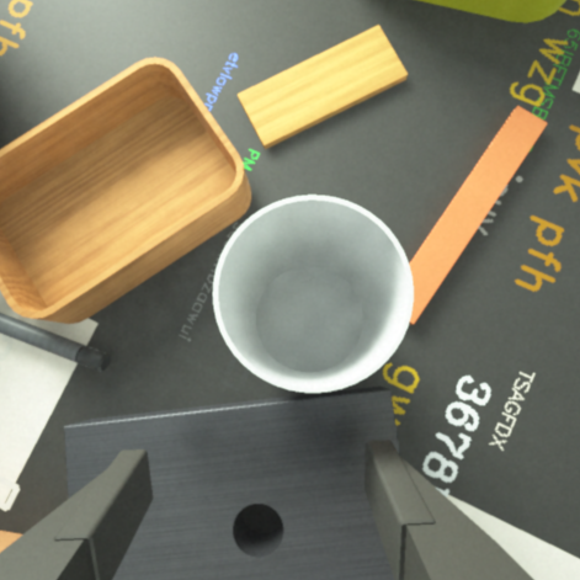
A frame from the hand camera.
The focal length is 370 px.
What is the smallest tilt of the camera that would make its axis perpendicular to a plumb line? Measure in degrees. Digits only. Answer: 79
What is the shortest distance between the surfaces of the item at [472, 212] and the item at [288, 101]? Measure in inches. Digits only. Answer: 2
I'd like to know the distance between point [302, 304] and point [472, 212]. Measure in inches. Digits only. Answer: 3
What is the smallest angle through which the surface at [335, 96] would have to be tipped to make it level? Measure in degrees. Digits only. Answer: 0
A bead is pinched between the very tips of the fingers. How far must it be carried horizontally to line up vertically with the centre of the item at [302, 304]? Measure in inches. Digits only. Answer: 2
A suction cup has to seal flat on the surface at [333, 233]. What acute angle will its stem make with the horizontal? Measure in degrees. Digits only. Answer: 1
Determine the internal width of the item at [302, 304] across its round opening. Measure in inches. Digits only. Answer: 2
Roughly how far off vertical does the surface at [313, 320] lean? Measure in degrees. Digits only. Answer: 90
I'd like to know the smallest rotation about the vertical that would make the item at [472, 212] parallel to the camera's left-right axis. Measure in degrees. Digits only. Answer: 55
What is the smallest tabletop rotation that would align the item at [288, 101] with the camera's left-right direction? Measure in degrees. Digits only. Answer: 27
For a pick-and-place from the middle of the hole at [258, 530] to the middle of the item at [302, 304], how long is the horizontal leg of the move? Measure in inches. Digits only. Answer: 3
